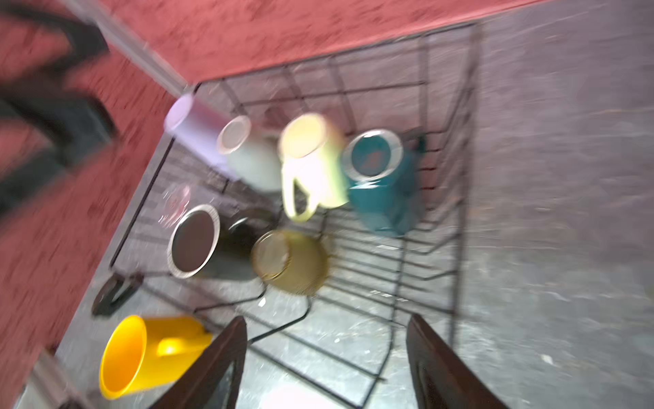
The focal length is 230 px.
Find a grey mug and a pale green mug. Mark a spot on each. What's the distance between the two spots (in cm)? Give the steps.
Grey mug: pixel (247, 155), depth ≈ 30.2 cm
Pale green mug: pixel (311, 159), depth ≈ 24.0 cm
Offset in the image plane ≈ 8.8 cm
Depth offset = 30.2 - 24.0 = 6.2 cm
Straight-line distance = √(offset in the image plane² + depth offset²) = √(8.8² + 6.2²) = 10.8 cm
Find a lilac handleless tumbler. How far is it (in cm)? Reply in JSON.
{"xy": [194, 127], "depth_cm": 33.2}
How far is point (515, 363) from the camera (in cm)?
21.6
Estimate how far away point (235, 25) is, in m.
0.52
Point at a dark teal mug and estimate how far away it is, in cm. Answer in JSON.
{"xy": [379, 178], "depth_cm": 18.8}
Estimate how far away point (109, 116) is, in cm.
7.2
